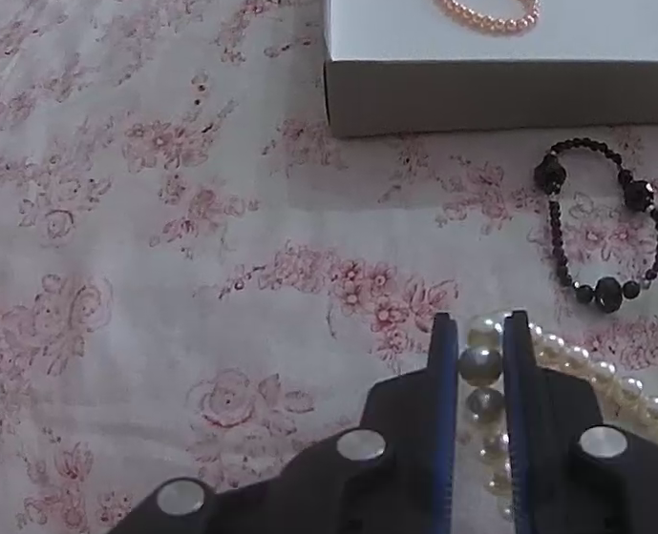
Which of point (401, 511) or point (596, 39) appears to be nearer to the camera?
point (401, 511)

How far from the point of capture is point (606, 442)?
0.235 feet

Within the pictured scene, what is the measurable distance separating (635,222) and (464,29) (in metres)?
0.125

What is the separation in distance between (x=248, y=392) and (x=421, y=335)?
0.172 ft

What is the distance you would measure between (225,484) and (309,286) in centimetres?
6.6

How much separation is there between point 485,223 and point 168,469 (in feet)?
0.412

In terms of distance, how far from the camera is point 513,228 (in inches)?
7.35

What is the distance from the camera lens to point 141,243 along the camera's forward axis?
19.6 cm

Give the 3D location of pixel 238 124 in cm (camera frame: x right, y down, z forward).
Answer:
(-3.7, -5.4, 22.5)

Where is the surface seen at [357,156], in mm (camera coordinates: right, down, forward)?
(10, -40, 210)

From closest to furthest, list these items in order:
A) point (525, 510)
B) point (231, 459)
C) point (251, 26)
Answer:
point (525, 510), point (231, 459), point (251, 26)

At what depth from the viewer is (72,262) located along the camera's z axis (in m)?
0.194

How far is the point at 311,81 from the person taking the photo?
9.33 inches

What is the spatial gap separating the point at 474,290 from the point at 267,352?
0.065 m

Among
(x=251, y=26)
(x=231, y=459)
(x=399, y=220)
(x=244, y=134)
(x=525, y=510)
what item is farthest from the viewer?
(x=251, y=26)

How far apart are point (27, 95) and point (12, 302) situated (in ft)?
0.388

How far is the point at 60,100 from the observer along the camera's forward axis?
0.246 m

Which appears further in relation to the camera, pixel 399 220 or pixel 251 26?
pixel 251 26

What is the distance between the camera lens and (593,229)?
7.21 inches

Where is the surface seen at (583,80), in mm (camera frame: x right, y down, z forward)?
(89, -66, 187)

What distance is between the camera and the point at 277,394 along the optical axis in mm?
163

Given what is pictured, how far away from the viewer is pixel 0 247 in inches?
7.89

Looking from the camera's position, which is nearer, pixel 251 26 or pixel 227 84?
pixel 227 84
